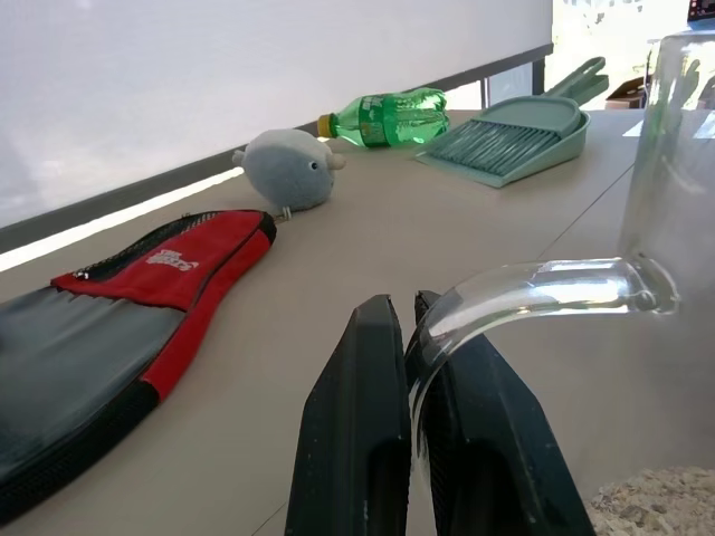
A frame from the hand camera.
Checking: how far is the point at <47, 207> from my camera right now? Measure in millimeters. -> 548 mm
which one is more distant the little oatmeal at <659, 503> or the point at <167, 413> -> the point at <167, 413>
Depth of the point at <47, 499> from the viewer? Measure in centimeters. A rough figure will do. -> 17 cm
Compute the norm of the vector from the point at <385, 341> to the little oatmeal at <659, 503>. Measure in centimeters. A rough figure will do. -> 11 cm
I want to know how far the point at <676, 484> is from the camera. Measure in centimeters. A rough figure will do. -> 13 cm
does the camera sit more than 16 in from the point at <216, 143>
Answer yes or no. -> yes
